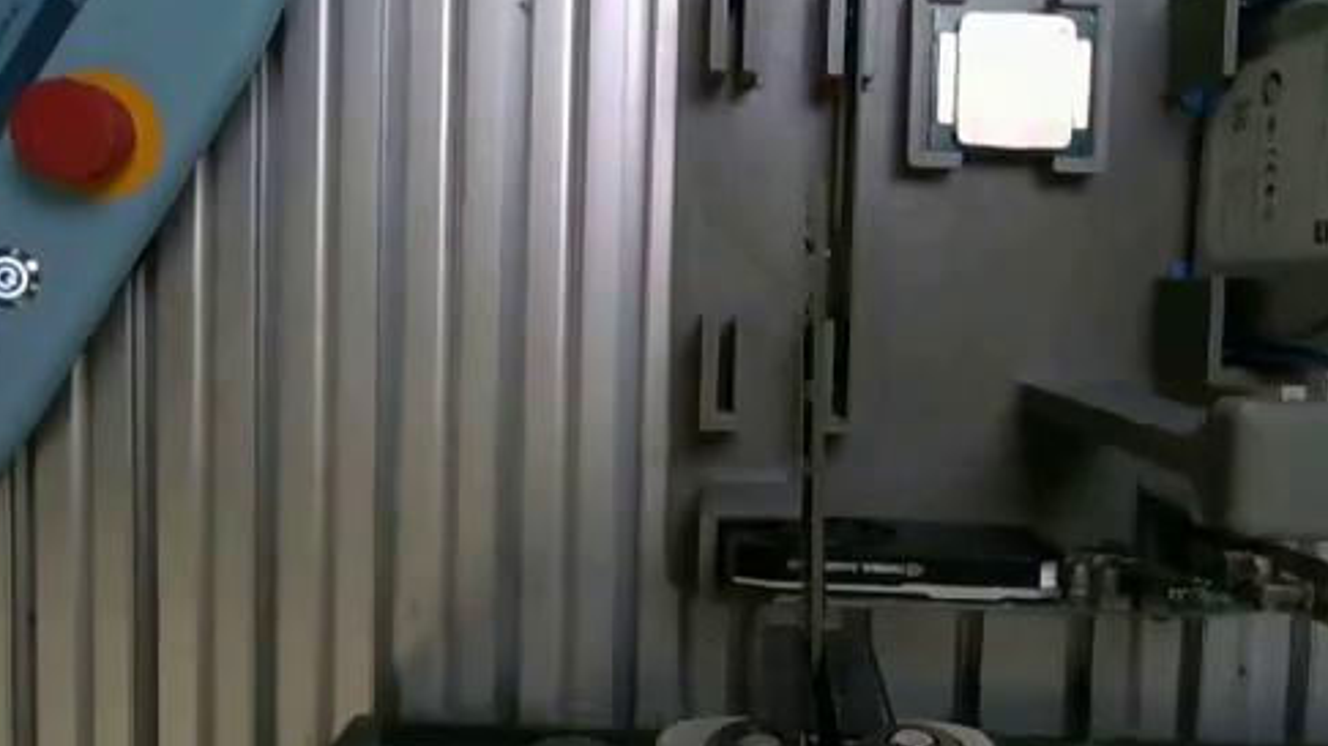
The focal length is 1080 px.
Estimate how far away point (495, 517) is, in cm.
36.0
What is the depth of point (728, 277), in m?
0.353
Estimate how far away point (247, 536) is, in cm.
35.6
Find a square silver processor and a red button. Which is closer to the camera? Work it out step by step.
Square silver processor: at (1015, 69), depth ≈ 33.9 cm
Red button: at (75, 137), depth ≈ 29.3 cm
Compare the depths: 29.3 < 33.9
Closer: red button
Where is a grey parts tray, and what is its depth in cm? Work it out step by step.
Position in the image: (998, 269)
Opposite edges: (672, 259), (1164, 275)
Span in the image = sqrt((1164 - 672)^2 + (275 - 259)^2) = 492 px
True span ≈ 16.4 cm
Depth = focal length * true span / span in the image = 1080 * 16.4 / 492 = 36.0 cm
